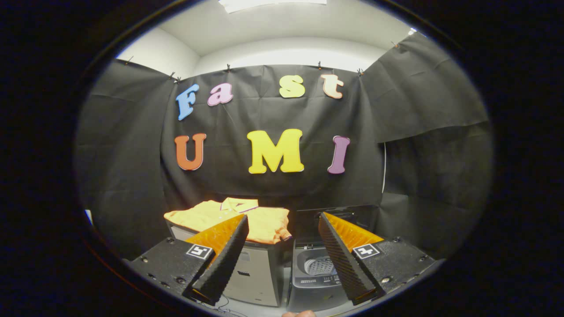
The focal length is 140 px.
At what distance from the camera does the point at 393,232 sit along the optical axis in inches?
23.17

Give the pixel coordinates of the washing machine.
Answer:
[315,272]

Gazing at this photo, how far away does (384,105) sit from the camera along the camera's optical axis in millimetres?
672

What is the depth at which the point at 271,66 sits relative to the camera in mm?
877

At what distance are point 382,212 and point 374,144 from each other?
0.570 meters

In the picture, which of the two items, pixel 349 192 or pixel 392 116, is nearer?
pixel 392 116

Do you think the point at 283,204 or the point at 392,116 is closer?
the point at 392,116

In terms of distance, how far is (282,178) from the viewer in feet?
2.977

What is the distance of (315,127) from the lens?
0.873m

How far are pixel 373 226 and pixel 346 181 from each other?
0.496 m

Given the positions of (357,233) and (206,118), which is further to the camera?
(206,118)

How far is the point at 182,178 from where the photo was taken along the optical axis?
0.896 meters

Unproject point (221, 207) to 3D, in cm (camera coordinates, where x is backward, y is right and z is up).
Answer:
(-51.9, -26.9, -22.3)

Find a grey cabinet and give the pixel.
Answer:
(253, 274)

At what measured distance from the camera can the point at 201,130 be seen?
888 millimetres

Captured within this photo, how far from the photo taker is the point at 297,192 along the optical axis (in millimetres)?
918

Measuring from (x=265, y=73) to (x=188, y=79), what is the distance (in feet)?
2.588

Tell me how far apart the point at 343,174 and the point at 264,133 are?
616 mm

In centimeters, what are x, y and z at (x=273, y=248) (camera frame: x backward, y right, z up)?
(-34.0, -3.7, -29.9)
